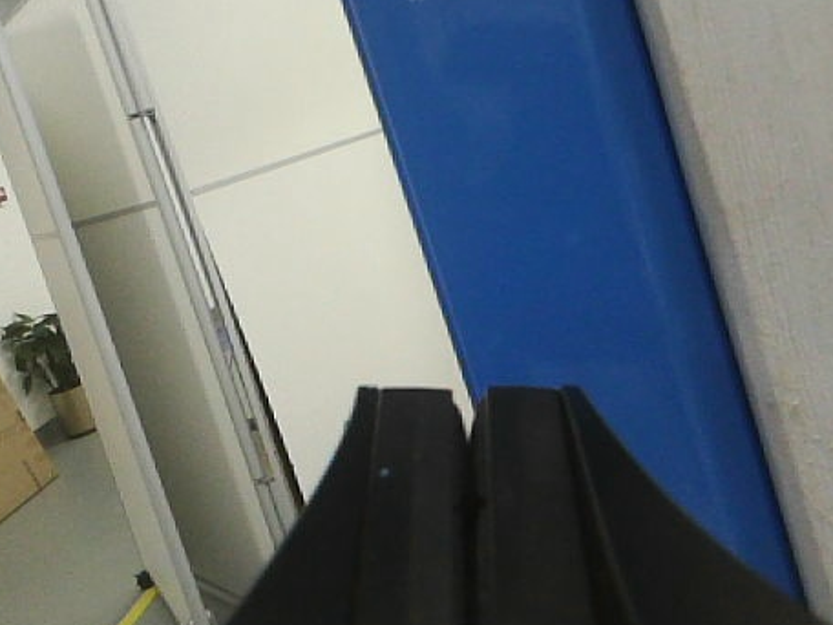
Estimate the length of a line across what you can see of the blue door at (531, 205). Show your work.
Real span ≈ 5.5 cm
Opposite edges: (420, 237), (676, 164)
Apparent span = √((676 - 420)² + (237 - 164)²) = 266 px
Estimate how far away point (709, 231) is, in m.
0.193
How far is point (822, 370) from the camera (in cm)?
20.7
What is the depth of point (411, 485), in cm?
9.5
